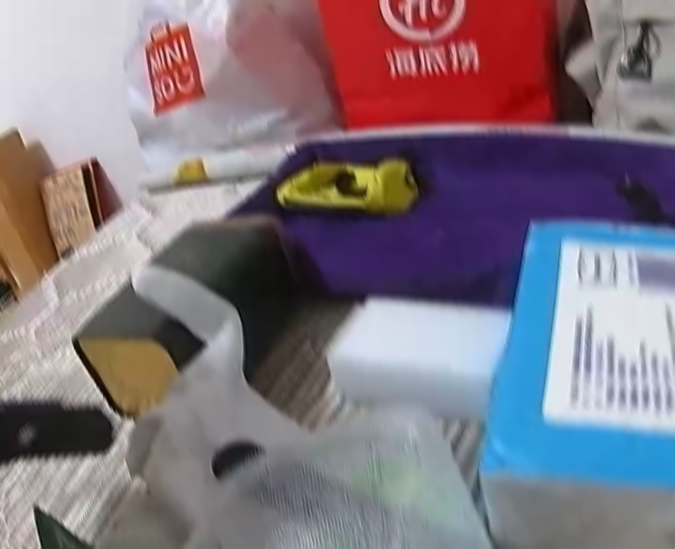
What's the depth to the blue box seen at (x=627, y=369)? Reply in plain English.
It's 16.0 centimeters away.

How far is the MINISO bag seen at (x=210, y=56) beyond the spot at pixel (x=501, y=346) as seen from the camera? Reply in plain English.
It's 32.3 centimeters deeper.

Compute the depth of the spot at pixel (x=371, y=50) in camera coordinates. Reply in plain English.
Somewhere near 55.4 centimeters.

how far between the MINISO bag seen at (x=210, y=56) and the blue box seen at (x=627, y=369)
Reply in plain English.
I get 53.3 centimeters.

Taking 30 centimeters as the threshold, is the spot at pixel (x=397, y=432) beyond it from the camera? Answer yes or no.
no

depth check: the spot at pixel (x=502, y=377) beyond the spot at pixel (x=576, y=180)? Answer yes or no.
no

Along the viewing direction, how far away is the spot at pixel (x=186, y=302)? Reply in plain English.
It's roughly 25.9 centimeters from the lens.

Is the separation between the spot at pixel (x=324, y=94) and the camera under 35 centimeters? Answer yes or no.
no

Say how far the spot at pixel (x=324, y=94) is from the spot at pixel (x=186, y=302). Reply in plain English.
Just about 42.7 centimeters.

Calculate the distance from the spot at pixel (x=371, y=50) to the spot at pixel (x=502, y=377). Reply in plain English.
Looks like 47.1 centimeters.

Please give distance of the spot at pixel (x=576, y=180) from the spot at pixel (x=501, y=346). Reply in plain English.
My estimate is 24.8 centimeters.

